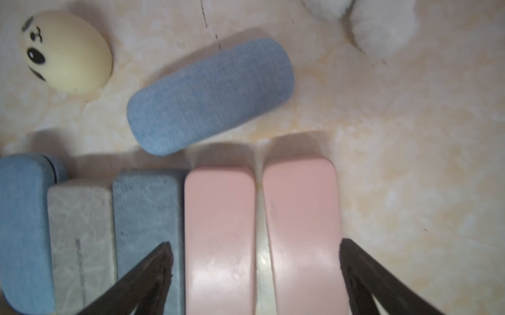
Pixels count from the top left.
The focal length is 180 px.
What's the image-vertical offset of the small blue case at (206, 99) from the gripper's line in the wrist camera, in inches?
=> up by 2.3in
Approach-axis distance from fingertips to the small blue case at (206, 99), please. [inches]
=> 4.1in
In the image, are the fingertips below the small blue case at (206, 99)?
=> yes
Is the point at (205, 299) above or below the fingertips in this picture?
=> below
